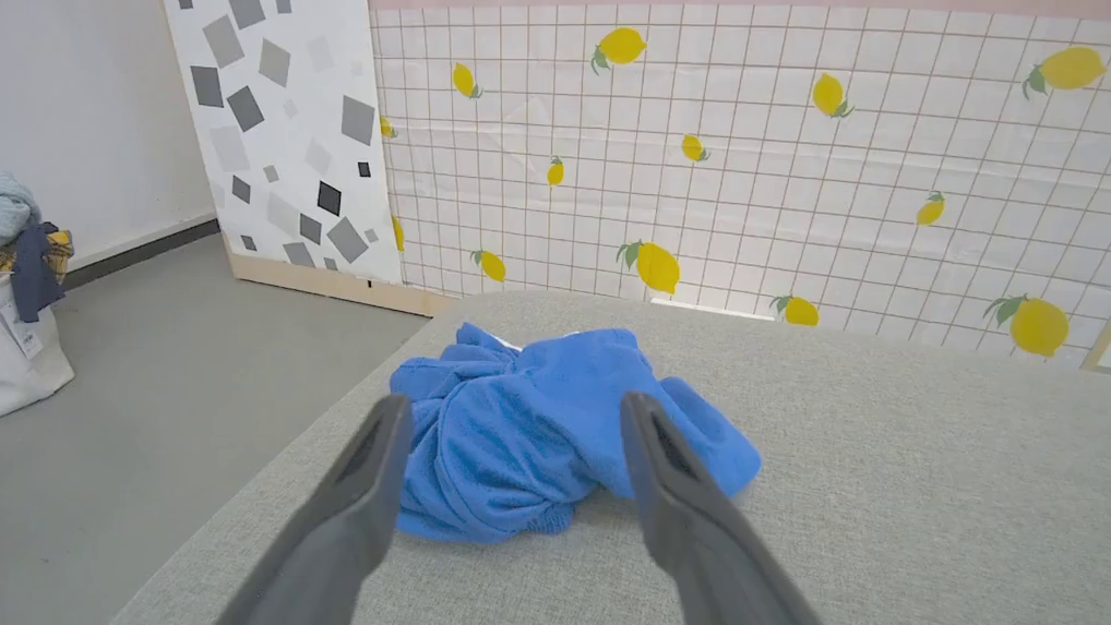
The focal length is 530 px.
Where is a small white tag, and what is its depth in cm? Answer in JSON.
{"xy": [20, 328], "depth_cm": 97.0}
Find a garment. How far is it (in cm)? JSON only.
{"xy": [520, 443], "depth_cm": 25.0}
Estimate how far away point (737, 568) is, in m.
0.075
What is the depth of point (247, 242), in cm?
138.2
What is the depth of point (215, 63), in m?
1.127
